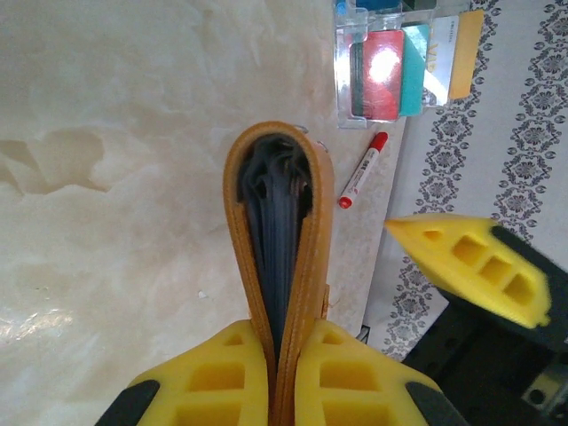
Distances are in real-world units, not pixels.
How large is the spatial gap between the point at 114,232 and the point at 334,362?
0.449 ft

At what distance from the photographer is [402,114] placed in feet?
1.216

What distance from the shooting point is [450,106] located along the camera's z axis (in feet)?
2.164

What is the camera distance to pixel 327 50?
316mm

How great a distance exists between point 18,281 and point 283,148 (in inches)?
5.08

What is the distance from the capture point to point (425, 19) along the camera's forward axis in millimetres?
318

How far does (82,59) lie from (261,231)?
4.69 inches

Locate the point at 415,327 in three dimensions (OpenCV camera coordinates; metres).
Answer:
(0.275, 0.222, 0.693)

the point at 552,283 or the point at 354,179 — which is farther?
the point at 354,179

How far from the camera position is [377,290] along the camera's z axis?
729 mm

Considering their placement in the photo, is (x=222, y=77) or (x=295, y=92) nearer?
(x=222, y=77)

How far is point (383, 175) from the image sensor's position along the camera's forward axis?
0.582 m

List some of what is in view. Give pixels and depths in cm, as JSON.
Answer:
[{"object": "marker", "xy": [363, 171], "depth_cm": 44.2}]

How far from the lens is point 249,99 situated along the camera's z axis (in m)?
0.236

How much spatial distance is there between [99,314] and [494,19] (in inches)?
30.37

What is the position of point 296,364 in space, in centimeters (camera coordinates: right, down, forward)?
(0.4, 3.0, 7.1)

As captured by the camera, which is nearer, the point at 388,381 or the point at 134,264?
the point at 388,381

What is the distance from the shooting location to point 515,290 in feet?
0.442
